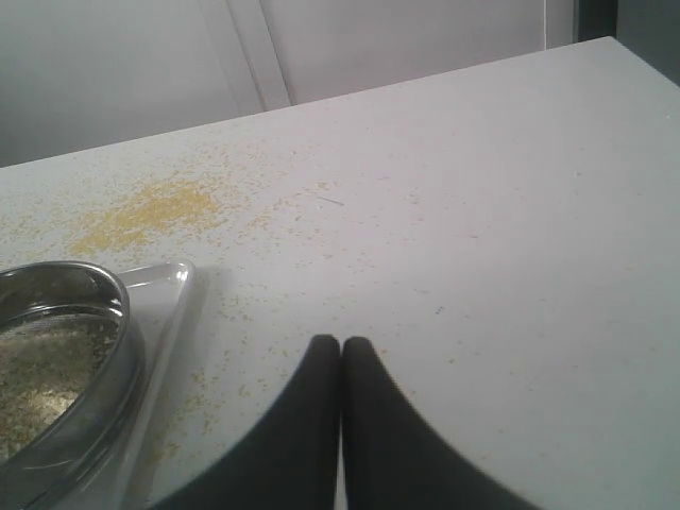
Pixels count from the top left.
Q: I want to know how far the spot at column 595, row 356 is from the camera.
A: About 305 mm from the camera.
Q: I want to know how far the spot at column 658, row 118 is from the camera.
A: About 483 mm from the camera.
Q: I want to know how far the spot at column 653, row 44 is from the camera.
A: About 787 mm from the camera.
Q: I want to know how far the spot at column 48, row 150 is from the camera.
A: About 1252 mm from the camera.
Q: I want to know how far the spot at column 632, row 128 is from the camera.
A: About 480 mm from the camera.
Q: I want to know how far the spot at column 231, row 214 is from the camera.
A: About 531 mm from the camera.
